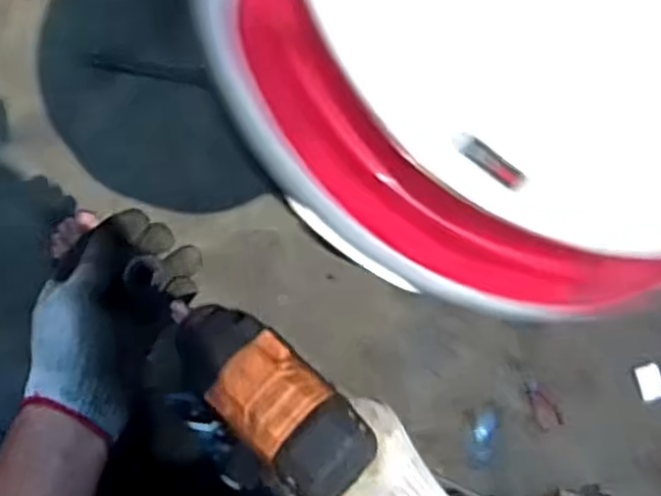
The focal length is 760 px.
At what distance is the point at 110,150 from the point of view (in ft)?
4.349

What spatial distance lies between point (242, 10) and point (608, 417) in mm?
1462

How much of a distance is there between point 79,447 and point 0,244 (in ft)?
3.233

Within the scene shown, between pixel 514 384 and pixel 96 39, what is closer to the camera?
pixel 96 39

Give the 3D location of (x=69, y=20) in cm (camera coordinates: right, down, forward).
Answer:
(-45.0, -39.2, 125.2)

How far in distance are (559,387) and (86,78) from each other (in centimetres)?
106.0

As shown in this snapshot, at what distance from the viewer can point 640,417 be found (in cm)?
162.3

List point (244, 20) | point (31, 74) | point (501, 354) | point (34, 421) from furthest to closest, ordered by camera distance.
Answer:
1. point (501, 354)
2. point (31, 74)
3. point (34, 421)
4. point (244, 20)

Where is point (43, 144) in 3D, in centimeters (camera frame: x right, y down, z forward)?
(-50.4, -18.1, 128.0)

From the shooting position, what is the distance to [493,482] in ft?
5.031

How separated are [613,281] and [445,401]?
1.141 m

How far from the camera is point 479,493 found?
4.980ft

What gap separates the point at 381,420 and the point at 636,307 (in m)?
1.270

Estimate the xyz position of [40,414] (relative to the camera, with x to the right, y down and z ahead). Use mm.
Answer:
(-164, 95, 416)

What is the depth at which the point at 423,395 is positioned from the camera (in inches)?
56.96

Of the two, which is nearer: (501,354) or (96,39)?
(96,39)

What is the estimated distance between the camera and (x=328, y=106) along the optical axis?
0.323 meters

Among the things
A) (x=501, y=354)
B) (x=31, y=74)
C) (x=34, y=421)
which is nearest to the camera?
(x=34, y=421)

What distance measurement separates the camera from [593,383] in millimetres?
1562

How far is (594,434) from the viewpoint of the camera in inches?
62.57

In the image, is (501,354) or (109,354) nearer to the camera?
(109,354)

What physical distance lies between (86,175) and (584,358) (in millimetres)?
1005

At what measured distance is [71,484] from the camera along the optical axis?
1.377 ft
